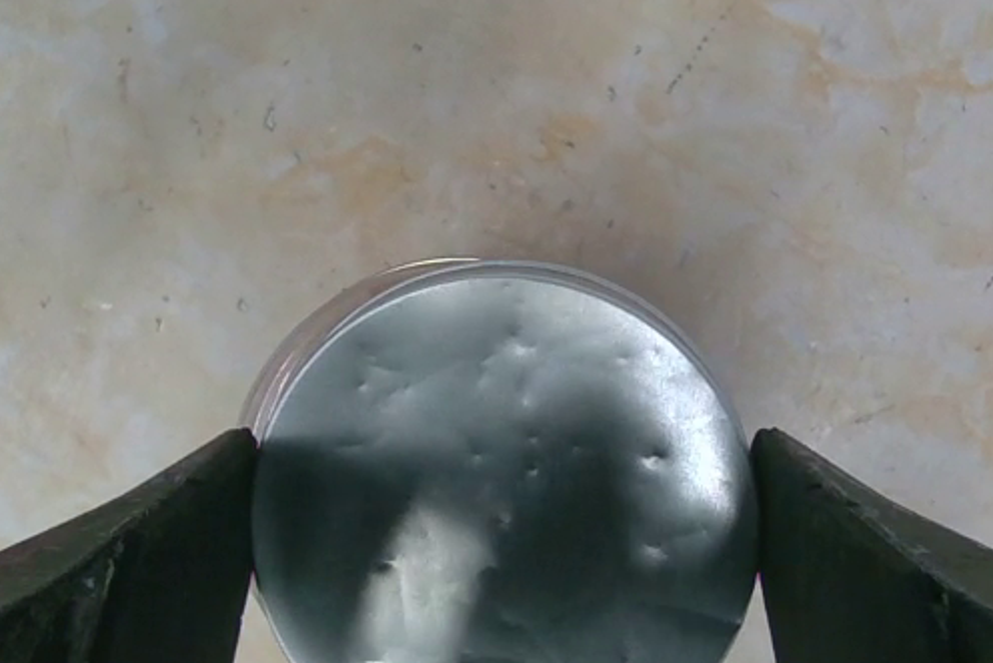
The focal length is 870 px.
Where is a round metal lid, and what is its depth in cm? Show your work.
Pixel: (505, 525)
Endpoints: (253, 533), (754, 508)
Size in the image = √((754 - 253)² + (533 - 508)²) = 502 px
True size ≈ 7.9 cm
Depth = focal length · true size / size in the image = 870 · 7.9 / 502 = 13.7 cm
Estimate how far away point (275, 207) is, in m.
0.214
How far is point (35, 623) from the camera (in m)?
0.077
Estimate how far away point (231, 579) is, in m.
0.127
